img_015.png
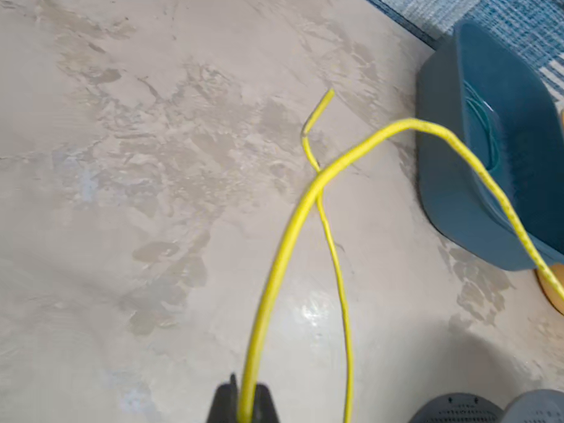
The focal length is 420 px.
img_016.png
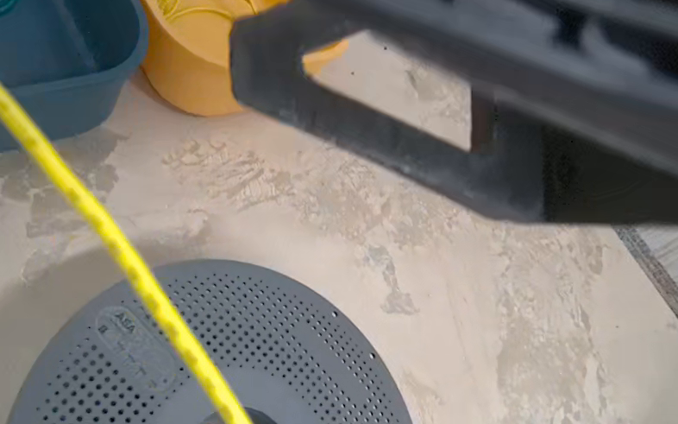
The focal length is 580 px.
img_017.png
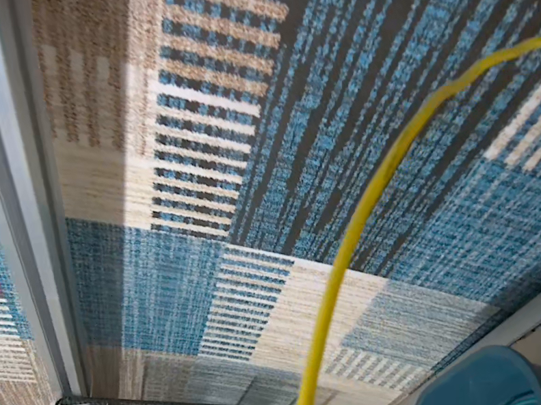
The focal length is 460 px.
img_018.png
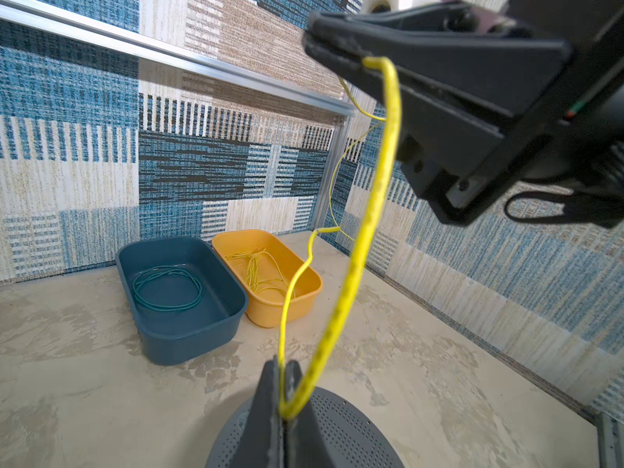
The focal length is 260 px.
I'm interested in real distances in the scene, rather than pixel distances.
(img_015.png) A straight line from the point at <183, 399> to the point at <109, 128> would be 6.3 in long.
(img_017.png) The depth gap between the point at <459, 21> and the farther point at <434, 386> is 4.6 in.
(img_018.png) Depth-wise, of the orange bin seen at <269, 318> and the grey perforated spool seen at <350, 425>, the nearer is the grey perforated spool.
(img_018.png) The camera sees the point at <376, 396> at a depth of 16.7 in.
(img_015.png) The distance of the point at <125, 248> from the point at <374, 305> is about 7.6 in.
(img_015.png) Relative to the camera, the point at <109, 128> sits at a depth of 10.3 in.
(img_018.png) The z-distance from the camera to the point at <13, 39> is 12.1 in.
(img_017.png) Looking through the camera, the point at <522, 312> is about 15.4 in away.
